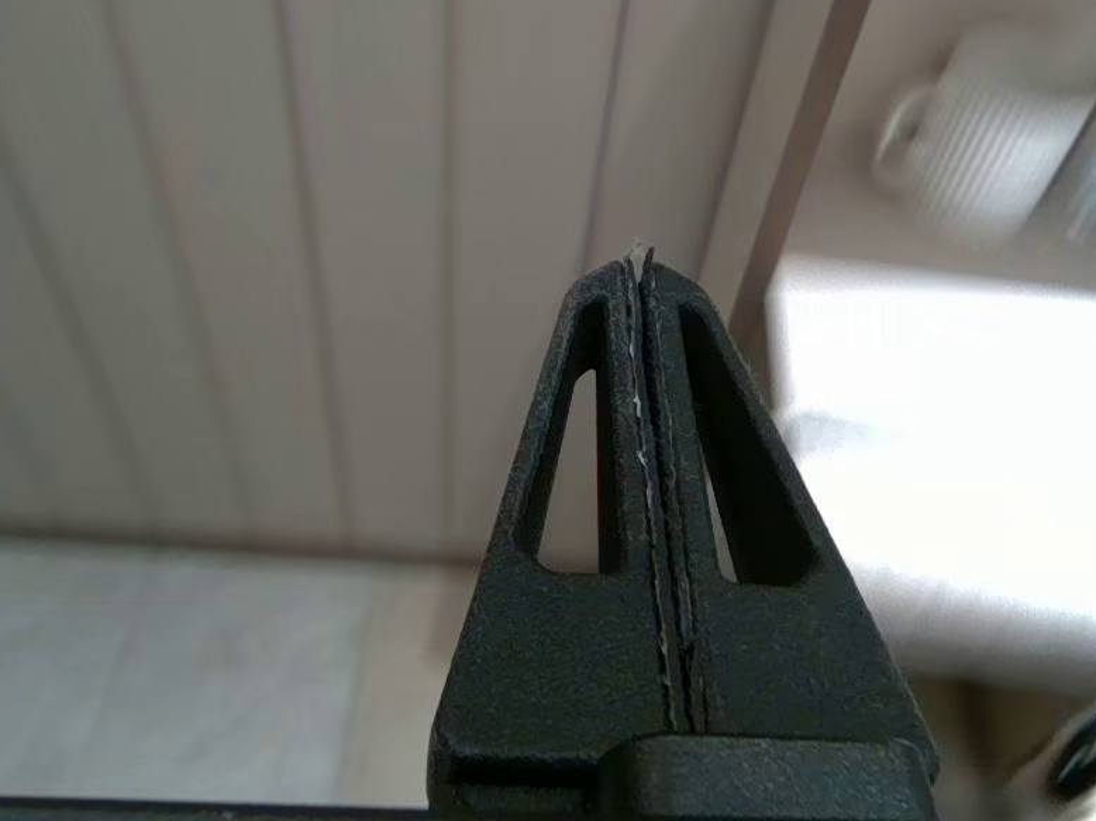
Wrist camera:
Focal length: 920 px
> What is the distance between the camera and the ribbed white mug at pixel 981,126 (cm)?
57.4
> How much jaw opening does the ribbed white mug at pixel 981,126 require (cm)?
10.6
